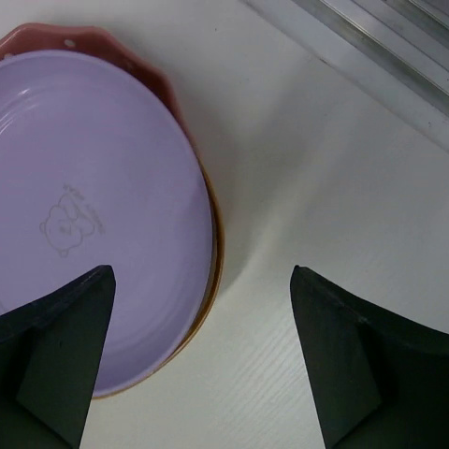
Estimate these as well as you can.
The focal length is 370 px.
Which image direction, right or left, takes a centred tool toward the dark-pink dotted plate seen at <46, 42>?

Left

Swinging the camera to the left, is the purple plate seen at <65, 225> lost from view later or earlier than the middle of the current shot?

Later

